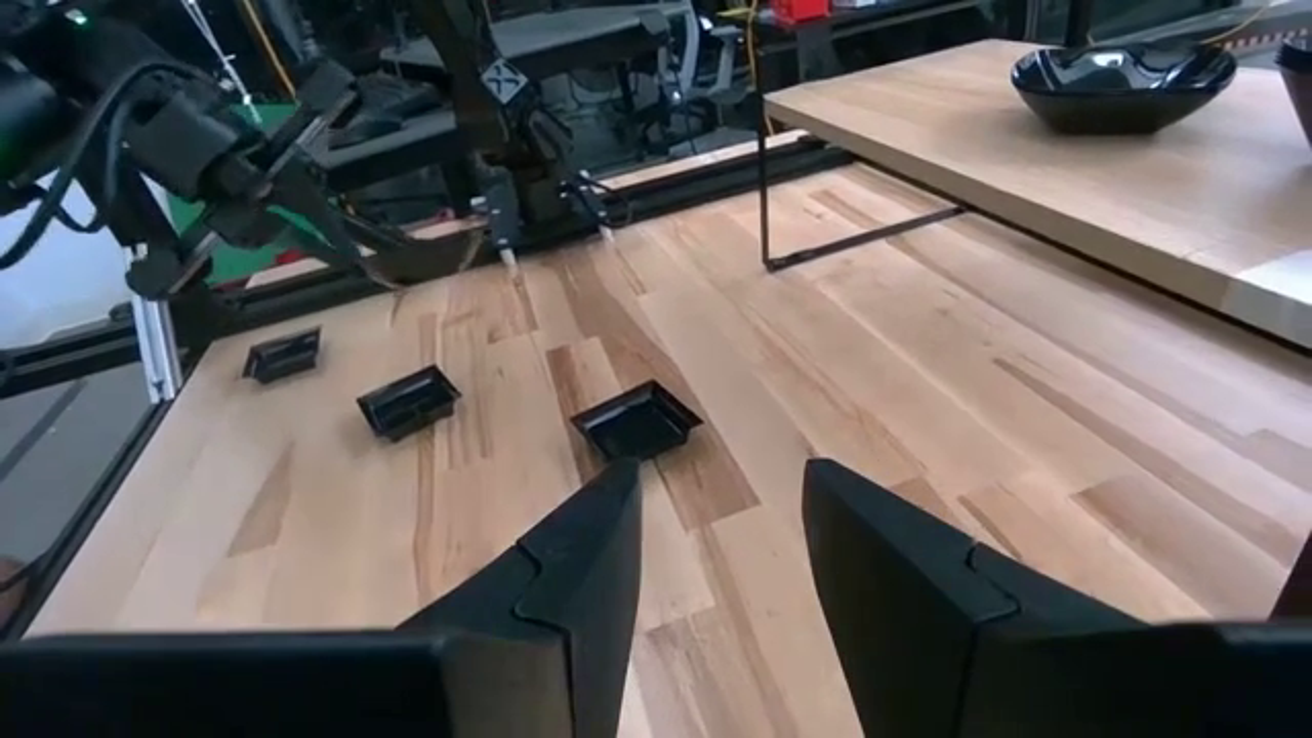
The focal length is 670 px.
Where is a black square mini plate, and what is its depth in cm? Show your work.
Pixel: (640, 423)
Edge pixels: (594, 445), (684, 404)
Size in the image = √((684 - 594)² + (445 - 404)²) = 99 px
Actual size ≈ 6.0 cm
Distance = focal length × actual size / size in the image = 670 × 6.0 / 99 = 40.6 cm
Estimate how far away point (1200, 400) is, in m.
0.355
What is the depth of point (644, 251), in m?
0.660
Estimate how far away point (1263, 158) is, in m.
0.254
